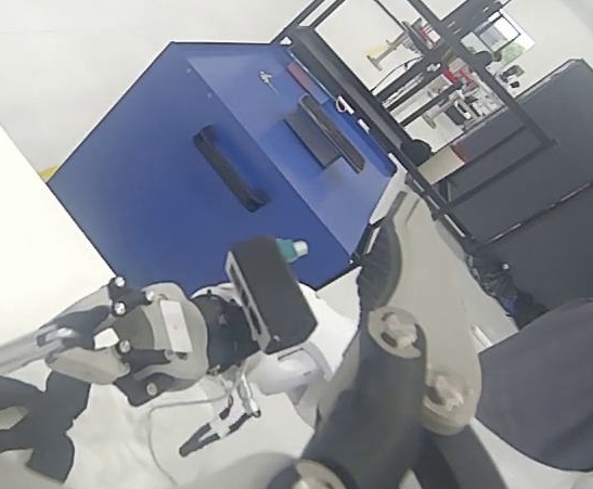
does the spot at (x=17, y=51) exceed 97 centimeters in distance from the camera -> Yes.
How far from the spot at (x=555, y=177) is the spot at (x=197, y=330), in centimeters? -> 469.5
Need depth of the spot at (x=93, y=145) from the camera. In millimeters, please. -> 802
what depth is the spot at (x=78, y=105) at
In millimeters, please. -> 1858
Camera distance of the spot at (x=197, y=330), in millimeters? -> 388
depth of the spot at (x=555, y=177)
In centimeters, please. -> 459.4
